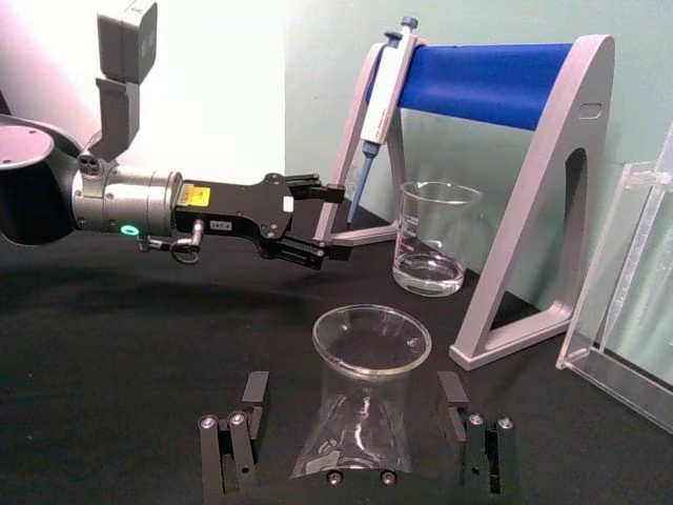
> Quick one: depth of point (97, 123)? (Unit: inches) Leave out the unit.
35
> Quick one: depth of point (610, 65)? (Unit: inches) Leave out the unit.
12
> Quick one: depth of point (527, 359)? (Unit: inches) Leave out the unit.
15
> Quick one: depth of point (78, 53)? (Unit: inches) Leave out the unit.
32
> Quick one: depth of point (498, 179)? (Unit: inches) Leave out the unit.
20
